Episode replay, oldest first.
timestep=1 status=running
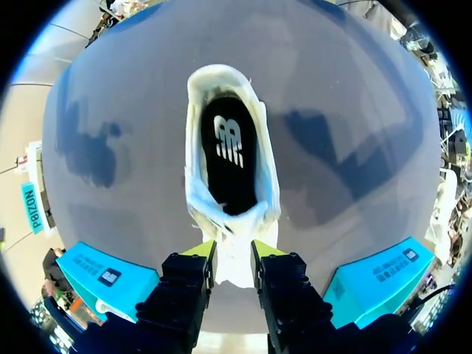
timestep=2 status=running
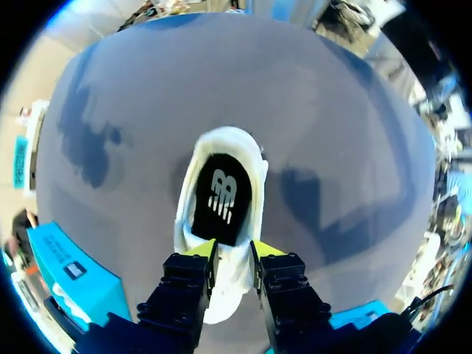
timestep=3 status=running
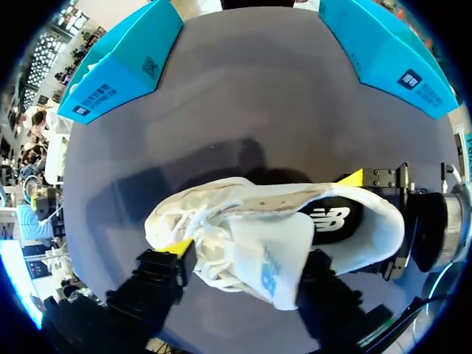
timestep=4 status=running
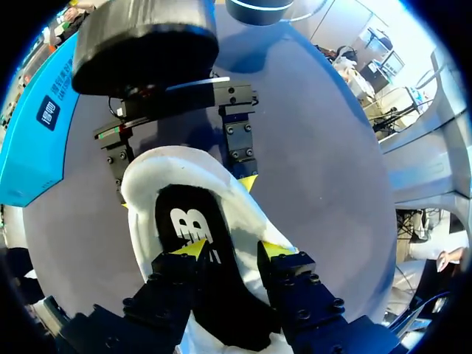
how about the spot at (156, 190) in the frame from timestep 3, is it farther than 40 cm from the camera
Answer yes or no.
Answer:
No
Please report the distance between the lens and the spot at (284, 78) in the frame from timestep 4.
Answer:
Looks like 22.8 cm.
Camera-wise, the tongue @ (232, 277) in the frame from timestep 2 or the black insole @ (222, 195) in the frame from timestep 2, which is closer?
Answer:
The tongue is in front.
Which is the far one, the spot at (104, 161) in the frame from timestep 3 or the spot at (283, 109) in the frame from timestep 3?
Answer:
The spot at (104, 161) in the frame from timestep 3 sits farther back.
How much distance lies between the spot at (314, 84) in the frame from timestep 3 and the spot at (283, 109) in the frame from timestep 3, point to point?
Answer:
Best guess: 8.0 cm.
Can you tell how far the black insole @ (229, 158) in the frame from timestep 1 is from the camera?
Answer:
It's roughly 18.0 cm from the lens.
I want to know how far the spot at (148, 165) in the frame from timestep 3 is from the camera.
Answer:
Its depth is about 24.3 cm.
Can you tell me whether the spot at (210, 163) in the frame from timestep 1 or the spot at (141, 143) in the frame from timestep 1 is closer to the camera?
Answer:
The spot at (210, 163) in the frame from timestep 1, it seems.
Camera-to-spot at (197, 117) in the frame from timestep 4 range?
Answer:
Looks like 19.0 cm.
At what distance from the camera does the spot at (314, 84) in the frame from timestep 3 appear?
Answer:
About 19.4 cm from the camera.
